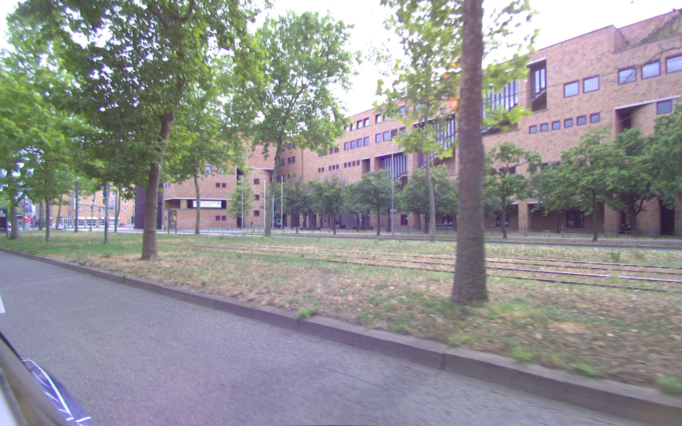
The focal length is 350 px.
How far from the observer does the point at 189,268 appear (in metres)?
9.92

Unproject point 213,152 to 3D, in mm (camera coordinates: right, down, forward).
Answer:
(-10693, -5019, 31065)

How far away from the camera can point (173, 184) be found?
513 inches

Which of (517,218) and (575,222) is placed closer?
(575,222)

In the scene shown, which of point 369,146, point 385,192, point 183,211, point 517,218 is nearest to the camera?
point 385,192

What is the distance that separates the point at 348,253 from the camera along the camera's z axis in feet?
50.7

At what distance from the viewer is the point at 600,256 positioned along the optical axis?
12028 mm

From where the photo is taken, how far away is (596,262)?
10.7 metres

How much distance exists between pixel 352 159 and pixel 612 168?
4647 cm

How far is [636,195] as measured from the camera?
93.2 ft

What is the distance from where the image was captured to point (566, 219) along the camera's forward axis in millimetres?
41259

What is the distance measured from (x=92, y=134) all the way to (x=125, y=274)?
5.14 metres

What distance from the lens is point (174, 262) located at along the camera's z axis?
457 inches

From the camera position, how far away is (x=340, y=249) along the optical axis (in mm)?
18079

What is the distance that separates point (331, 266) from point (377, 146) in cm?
5214

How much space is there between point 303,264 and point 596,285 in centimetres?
701

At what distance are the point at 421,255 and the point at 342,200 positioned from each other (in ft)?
79.1

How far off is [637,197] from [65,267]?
37.9 meters

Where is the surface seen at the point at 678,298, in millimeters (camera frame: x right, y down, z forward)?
(5424, 1329, 5601)

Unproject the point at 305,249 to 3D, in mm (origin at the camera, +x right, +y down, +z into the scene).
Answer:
(-1558, 1892, 18232)

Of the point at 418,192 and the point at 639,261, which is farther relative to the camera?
the point at 418,192

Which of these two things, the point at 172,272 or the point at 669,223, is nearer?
the point at 172,272

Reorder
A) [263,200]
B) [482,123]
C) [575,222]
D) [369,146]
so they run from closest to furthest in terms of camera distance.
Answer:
[482,123], [575,222], [369,146], [263,200]
